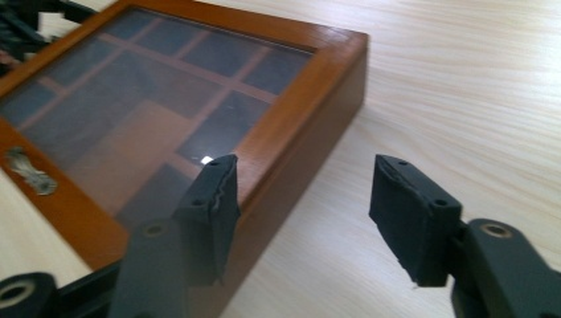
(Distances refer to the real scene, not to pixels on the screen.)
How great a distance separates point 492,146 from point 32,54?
1.455ft

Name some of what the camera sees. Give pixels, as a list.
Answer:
- glass lid (134, 111)

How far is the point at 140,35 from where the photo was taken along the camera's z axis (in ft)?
0.842

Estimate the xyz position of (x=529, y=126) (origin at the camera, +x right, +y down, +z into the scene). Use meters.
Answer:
(0.169, -0.022, 0.193)

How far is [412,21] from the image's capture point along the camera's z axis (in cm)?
27.5

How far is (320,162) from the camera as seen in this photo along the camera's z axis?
0.653 ft

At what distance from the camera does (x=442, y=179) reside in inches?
7.25

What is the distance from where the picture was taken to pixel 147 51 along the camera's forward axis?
23.9 centimetres

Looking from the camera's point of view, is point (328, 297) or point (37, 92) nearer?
point (328, 297)

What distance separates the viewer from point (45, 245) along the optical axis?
212 mm

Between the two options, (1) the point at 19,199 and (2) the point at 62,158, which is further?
(1) the point at 19,199

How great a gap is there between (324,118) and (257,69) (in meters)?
0.060

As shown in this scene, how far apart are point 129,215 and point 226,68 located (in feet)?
0.382

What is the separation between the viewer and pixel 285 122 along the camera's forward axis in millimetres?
156

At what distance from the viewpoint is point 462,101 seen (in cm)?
21.4

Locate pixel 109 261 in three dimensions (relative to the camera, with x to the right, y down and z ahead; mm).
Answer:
(-78, 46, 130)

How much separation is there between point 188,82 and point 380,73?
0.158 m
